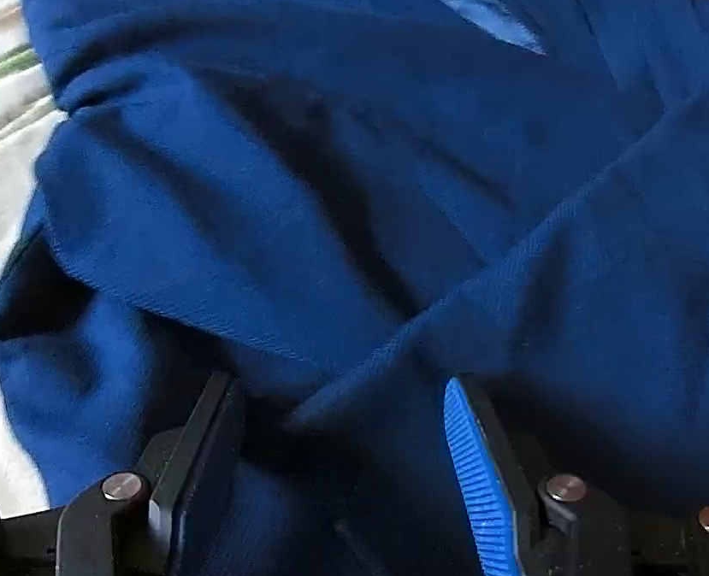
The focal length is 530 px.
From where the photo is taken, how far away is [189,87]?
14.5 cm

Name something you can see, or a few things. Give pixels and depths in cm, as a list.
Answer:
- dark blue suit jacket (401, 161): 16.2 cm

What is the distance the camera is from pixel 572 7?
0.25 meters

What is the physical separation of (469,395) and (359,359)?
0.03m

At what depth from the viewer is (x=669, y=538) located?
0.07m

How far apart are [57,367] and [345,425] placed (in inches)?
2.85

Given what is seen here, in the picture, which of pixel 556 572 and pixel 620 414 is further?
pixel 620 414

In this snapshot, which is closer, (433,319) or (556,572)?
(556,572)

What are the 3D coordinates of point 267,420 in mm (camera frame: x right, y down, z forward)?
(-20, 30, 117)

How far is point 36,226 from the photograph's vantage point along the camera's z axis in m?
0.12

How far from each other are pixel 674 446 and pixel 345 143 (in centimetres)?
13.0

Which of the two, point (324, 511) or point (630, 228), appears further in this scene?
point (630, 228)

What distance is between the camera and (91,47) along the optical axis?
0.16 meters

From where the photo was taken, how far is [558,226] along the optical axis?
0.14 m

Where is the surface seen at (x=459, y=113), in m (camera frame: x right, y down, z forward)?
(0.038, -0.063, 0.180)

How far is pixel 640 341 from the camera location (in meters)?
0.13

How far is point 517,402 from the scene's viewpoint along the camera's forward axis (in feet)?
0.40

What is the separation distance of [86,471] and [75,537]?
0.140ft
